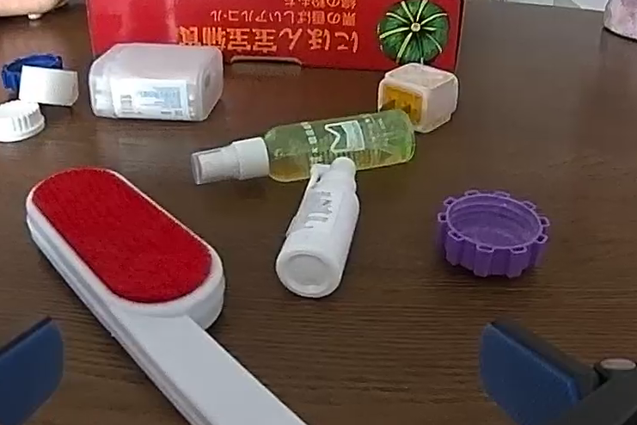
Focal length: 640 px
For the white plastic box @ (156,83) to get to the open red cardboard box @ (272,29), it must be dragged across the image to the right.
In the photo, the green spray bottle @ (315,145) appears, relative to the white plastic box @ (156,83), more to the right.
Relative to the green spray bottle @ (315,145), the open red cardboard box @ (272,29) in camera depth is farther.
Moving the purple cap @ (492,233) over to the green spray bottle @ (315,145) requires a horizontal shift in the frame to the left.
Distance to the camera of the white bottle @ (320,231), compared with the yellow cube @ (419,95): closer.
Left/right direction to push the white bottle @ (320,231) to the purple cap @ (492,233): right.
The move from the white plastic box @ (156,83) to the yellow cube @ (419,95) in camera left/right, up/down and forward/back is 17.1 cm right, 1.0 cm down and 1.7 cm back.
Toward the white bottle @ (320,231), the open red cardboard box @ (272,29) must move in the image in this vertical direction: down.
